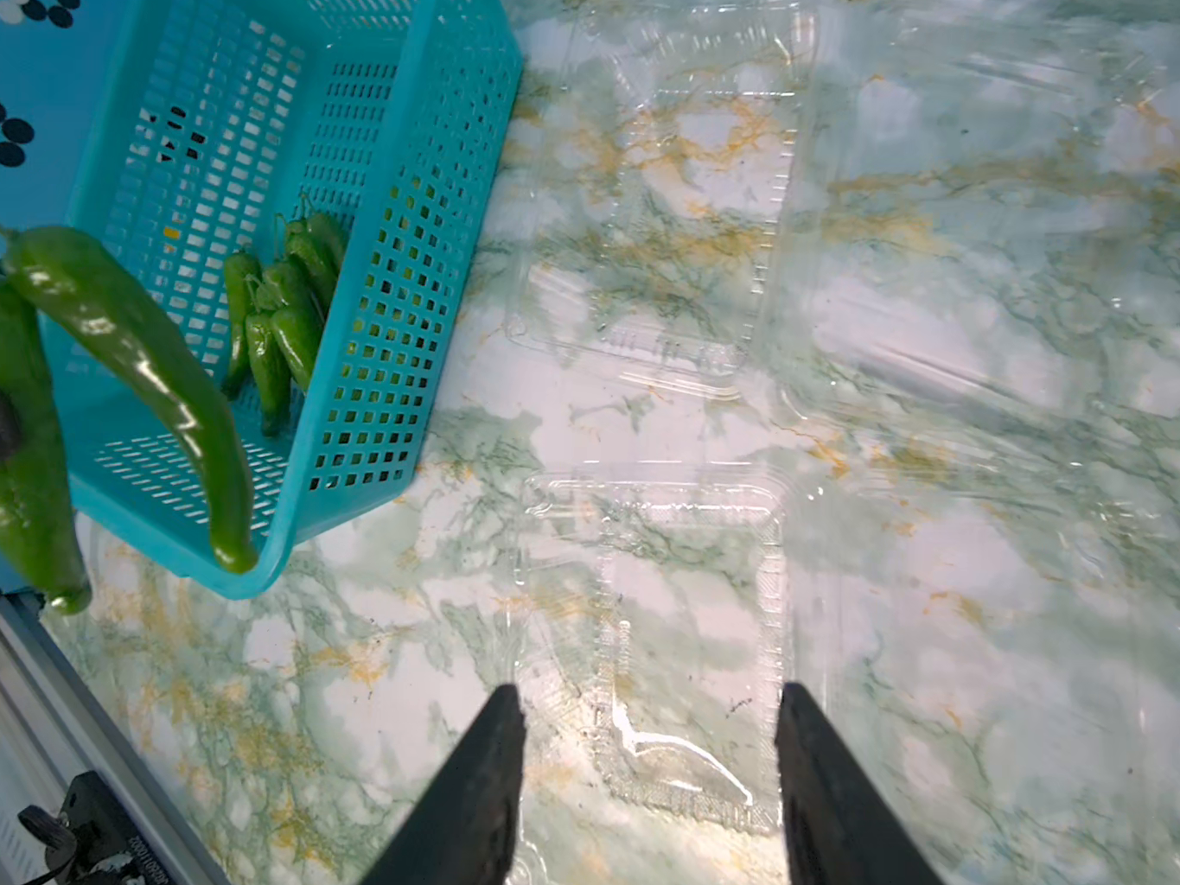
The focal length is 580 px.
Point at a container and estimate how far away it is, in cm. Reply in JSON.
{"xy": [679, 115], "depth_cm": 32.8}
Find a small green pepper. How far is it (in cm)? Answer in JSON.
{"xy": [269, 367], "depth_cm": 38.6}
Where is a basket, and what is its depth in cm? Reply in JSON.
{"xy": [315, 65], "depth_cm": 45.3}
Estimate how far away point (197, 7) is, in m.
0.398
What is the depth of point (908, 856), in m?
0.062
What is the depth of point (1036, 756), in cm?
22.9
